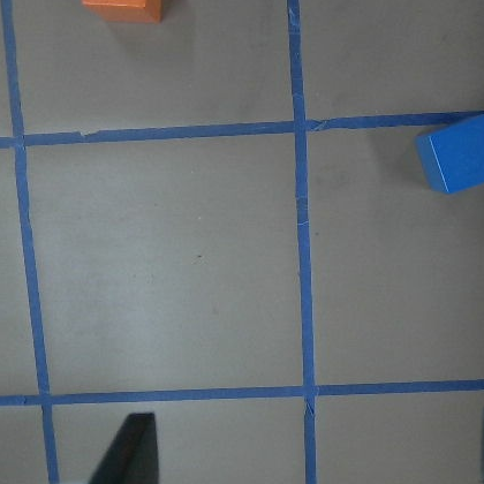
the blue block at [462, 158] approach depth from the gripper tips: 26 centimetres
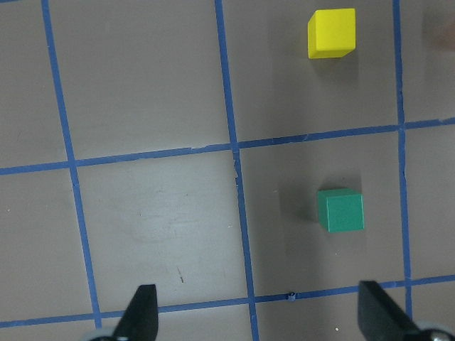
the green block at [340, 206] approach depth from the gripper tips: 28 centimetres
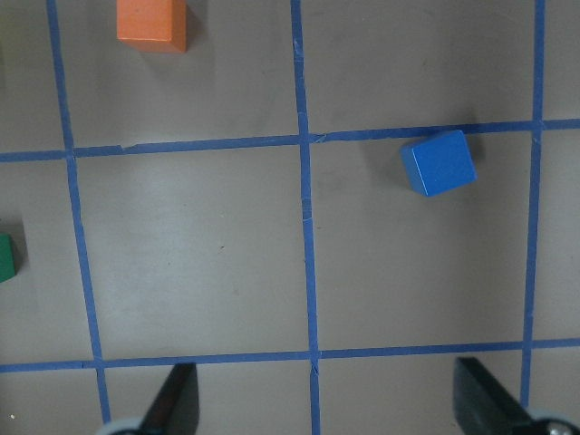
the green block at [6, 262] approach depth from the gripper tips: 29 centimetres
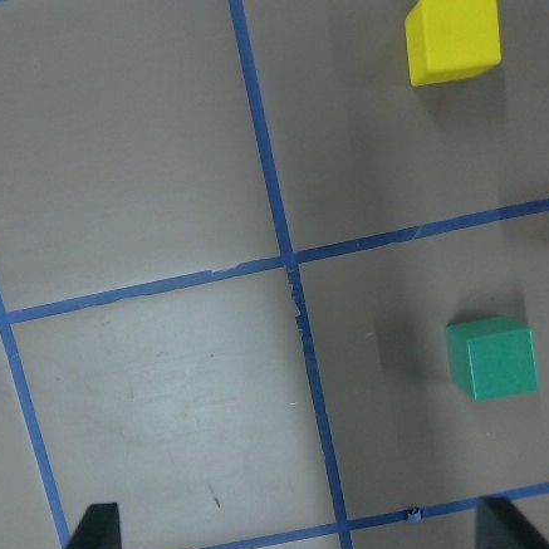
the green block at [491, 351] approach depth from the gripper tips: 27 centimetres
